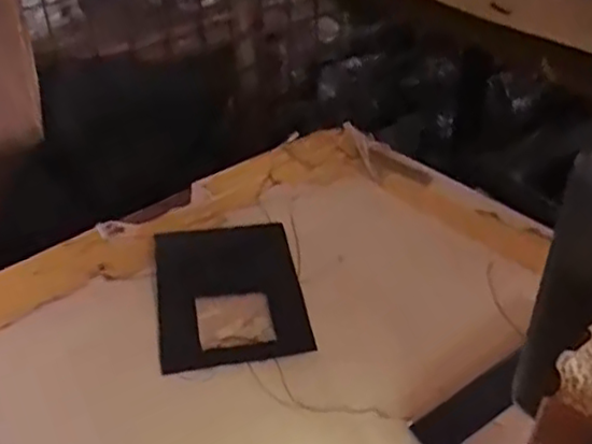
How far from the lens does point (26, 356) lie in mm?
420

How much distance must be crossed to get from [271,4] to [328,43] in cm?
87.5

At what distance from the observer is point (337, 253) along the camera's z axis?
19.51 inches

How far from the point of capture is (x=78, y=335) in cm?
44.0

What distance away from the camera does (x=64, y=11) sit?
1.05 m

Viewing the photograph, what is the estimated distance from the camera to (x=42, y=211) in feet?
3.15

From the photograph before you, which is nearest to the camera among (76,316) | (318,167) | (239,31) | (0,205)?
(76,316)

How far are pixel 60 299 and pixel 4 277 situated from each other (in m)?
0.04

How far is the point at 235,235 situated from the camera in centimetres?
52.1

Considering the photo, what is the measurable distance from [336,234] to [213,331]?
0.13 meters

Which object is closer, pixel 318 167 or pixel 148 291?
pixel 148 291

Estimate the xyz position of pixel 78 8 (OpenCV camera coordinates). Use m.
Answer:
(-0.332, -0.326, 1.102)

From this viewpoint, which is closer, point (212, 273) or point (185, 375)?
point (185, 375)

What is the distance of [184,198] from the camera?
551 millimetres

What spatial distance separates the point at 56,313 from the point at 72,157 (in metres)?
0.45

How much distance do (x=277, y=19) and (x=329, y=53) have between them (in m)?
0.90

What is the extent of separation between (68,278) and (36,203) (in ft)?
1.69

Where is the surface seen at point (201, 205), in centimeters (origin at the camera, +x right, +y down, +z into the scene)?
(-7.1, -1.2, 54.5)

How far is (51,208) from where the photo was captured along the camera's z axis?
951 millimetres

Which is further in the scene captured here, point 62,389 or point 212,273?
point 212,273

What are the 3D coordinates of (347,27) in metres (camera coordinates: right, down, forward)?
(0.149, -0.567, 2.101)

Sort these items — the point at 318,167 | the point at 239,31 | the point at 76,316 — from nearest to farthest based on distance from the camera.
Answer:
the point at 76,316 < the point at 318,167 < the point at 239,31

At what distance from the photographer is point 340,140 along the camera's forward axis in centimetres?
62.3
